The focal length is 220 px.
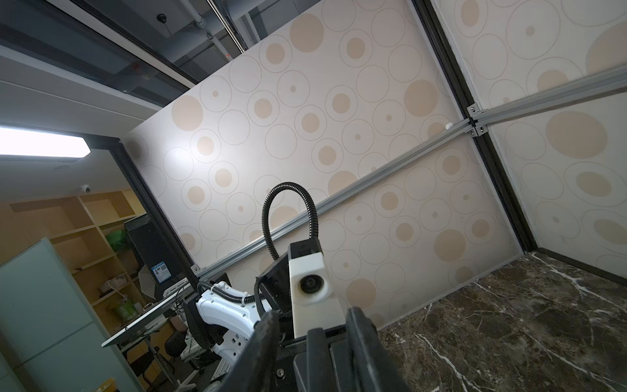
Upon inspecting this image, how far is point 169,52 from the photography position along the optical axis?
6.972ft

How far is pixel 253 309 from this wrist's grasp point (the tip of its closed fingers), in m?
0.327

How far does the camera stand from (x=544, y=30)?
42.8cm

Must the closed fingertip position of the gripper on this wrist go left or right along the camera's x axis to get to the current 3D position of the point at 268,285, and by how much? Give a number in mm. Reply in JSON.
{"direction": "left", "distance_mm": 54}

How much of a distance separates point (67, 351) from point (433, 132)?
317.9 centimetres

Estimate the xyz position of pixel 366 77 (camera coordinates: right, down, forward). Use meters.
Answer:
(0.168, -0.347, 0.693)

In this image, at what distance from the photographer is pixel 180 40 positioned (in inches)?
82.92

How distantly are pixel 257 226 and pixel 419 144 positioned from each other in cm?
59.2

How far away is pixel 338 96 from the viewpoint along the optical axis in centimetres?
70.0

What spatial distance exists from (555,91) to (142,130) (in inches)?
42.65

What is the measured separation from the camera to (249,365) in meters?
0.064

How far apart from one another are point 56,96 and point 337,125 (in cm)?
245.6

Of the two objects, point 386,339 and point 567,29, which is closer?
point 567,29

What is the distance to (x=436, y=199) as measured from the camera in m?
0.725

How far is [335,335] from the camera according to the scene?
0.207 metres

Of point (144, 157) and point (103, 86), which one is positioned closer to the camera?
point (144, 157)

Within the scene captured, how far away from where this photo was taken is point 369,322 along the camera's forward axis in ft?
0.277

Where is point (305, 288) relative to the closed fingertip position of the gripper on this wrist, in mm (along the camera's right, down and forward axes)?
(-5, 22, 87)

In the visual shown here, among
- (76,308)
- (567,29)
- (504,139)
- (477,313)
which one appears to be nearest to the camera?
(567,29)

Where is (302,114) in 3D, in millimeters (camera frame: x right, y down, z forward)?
(-34, -242, 708)

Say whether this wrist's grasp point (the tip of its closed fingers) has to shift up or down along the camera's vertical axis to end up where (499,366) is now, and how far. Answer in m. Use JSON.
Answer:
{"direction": "down", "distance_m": 0.288}

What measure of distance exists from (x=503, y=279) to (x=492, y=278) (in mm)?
25

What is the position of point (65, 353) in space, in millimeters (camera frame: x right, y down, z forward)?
(-2175, 1306, 1917)

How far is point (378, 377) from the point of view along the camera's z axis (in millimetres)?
60

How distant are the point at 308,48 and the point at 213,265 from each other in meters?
0.735

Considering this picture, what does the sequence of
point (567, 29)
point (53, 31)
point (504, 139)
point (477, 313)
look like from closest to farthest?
point (567, 29) < point (477, 313) < point (504, 139) < point (53, 31)

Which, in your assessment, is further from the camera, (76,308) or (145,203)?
(76,308)
